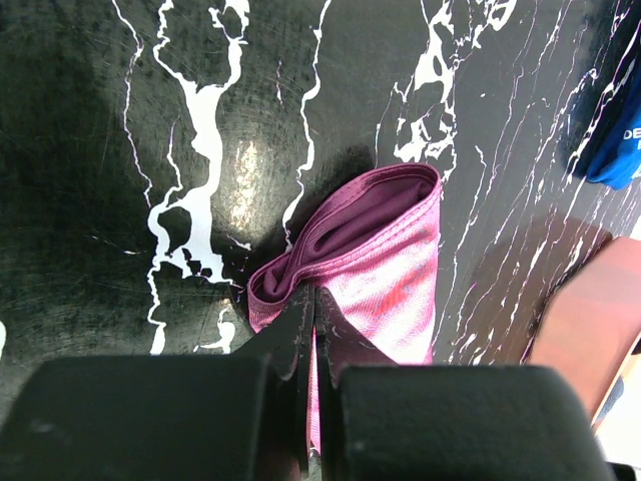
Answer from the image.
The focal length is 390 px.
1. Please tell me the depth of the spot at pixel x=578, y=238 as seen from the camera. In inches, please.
Around 16.2 in.
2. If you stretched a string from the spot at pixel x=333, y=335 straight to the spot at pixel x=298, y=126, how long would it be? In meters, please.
Around 0.071 m.
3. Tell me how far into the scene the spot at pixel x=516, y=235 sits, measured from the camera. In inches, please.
Around 11.5 in.
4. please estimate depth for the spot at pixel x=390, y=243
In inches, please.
Around 5.8 in.
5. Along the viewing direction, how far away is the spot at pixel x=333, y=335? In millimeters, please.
Around 95 mm.
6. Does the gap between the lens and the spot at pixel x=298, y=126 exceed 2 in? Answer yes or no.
Yes.
